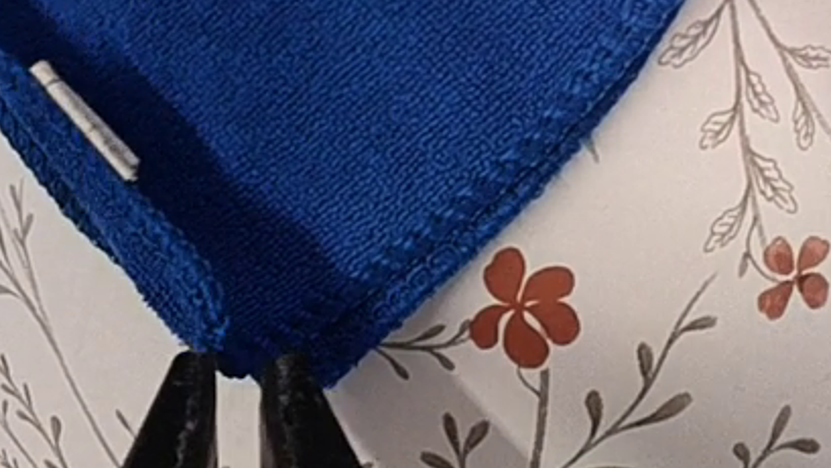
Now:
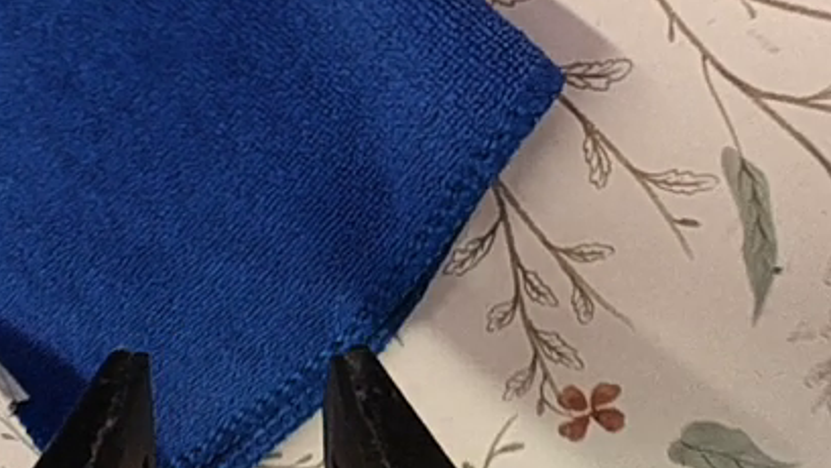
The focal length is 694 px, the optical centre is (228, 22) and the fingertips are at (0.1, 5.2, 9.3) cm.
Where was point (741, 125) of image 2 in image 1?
out of view
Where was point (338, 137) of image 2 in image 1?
out of view
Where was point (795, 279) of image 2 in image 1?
out of view
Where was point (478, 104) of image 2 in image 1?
out of view
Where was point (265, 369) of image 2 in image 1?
[424, 181]
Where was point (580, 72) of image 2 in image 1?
out of view
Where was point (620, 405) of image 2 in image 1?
[826, 270]
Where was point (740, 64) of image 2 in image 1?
out of view
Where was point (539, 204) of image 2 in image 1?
out of view
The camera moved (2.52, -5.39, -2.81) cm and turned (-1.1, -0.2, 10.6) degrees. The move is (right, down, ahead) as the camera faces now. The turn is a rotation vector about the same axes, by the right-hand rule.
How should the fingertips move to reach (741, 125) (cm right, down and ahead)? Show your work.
In image 1: out of view, so can't triangulate
Estimated depth ~ 9.6 cm
Right of the camera ~ 8.9 cm
Down from the camera ~ 1.8 cm
From the fingertips = (right, down, depth) - fingertips = (8.9, 1.8, 9.6) - (0.1, 5.2, 9.3) = (8.8, -3.4, 0.3) cm
If I closed now, would that point be between the fingertips? no
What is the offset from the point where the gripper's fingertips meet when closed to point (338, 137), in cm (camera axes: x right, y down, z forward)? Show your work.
In image 1: out of view, so can't triangulate
Estimated depth ~ 12.2 cm
Right of the camera = (x - centre x) * depth / focal length = (338 - 228) * 12.2 / 694 = 1.9 cm
Down from the camera = (y - centre y) * depth / focal length = (137 - 22) * 12.2 / 694 = 2.0 cm
From the fingertips = (right, down, depth) - fingertips = (1.9, 2.0, 12.2) - (0.1, 5.2, 9.3) = (1.8, -3.2, 2.9) cm
If I closed now, would that point be between the fingertips? no
